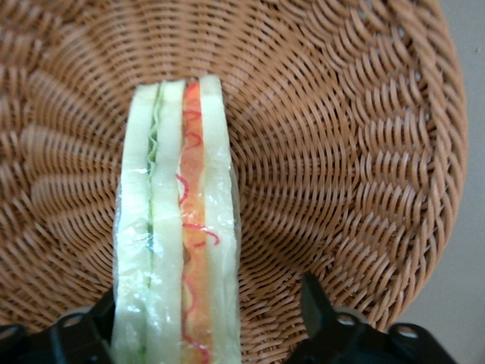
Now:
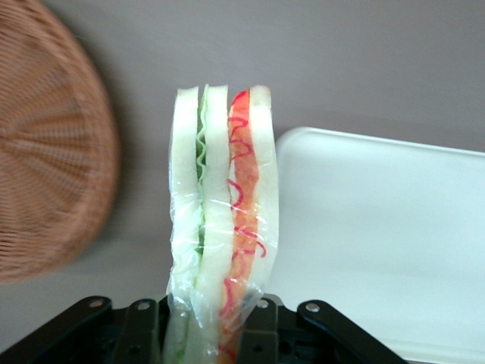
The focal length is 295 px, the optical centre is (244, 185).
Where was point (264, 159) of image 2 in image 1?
moved
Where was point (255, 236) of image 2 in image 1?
moved
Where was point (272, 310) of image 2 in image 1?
on the gripper
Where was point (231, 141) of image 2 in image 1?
moved
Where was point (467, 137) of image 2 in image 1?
out of view
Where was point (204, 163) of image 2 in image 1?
moved
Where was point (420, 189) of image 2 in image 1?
out of view
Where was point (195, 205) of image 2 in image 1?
moved
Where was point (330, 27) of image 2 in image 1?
out of view
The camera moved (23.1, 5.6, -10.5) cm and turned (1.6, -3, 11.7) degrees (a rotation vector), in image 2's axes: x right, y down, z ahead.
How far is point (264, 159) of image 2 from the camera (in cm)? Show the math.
In image 1: it moved, so can't triangulate
Depth by eye ≈ 11.8 cm
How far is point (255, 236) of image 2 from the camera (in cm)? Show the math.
In image 1: it moved, so can't triangulate
Depth by eye ≈ 11.2 cm
